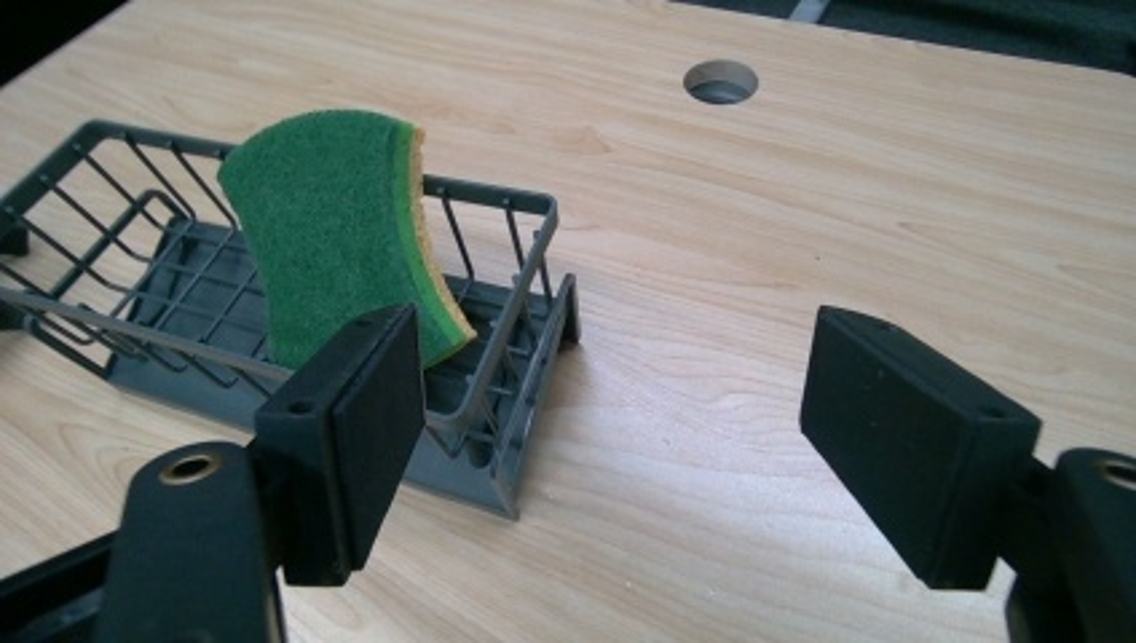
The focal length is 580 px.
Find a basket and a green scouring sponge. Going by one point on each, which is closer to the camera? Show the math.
Basket: pixel (151, 290), depth ≈ 29.8 cm
Green scouring sponge: pixel (320, 180), depth ≈ 20.3 cm
Depths: 20.3 < 29.8
Closer: green scouring sponge
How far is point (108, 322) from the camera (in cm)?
20.5
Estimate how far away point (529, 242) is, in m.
0.335
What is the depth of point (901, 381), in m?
0.077
